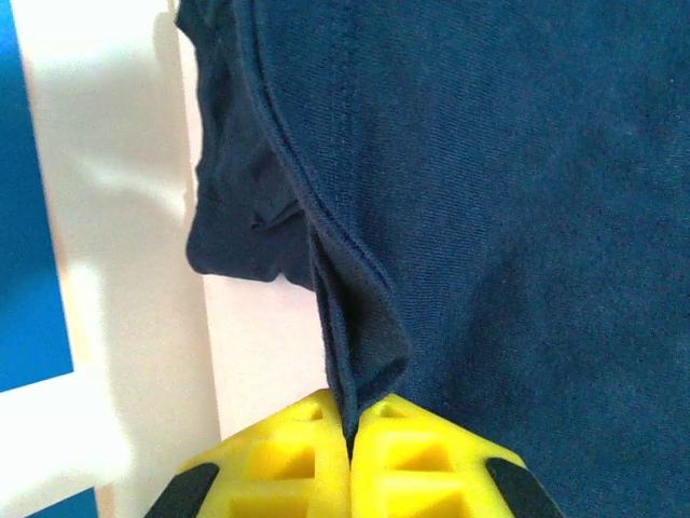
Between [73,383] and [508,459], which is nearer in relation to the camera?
[508,459]

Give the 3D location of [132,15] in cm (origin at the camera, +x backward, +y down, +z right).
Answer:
(-42.2, -24.4, -21.5)

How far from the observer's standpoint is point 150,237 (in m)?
0.448

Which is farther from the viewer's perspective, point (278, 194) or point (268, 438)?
point (278, 194)

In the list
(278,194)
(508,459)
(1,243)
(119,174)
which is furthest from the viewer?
(119,174)

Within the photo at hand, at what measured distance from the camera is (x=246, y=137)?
333mm

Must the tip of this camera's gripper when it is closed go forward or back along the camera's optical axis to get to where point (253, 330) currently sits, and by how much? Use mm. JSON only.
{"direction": "forward", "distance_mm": 302}

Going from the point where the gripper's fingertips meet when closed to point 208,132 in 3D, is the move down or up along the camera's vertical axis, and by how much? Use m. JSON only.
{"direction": "up", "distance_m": 0.149}

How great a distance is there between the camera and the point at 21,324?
379 millimetres

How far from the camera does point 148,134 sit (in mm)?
440

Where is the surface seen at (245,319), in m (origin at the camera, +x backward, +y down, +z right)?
(-0.405, 0.059, -0.096)

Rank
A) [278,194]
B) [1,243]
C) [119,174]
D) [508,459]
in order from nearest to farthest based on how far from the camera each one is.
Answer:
[508,459]
[278,194]
[1,243]
[119,174]

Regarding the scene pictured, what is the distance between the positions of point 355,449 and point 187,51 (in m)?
0.447

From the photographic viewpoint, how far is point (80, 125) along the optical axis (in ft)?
1.309

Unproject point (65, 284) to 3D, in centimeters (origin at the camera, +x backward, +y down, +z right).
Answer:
(-40.0, 2.5, -26.7)

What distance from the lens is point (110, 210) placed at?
42.1 centimetres

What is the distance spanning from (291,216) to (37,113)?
269 mm

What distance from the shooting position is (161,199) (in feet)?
1.487

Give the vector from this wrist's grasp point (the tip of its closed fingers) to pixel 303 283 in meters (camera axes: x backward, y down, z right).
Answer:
(-0.211, -0.017, -0.032)

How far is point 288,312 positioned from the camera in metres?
0.348

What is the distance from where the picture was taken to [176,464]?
483 mm

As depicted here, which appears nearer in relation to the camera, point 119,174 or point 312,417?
point 312,417

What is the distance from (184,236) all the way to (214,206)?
0.127 meters

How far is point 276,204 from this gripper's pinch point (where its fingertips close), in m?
0.230

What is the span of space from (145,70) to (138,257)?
193 millimetres

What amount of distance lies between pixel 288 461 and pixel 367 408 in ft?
0.057

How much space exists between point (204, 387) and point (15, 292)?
216mm
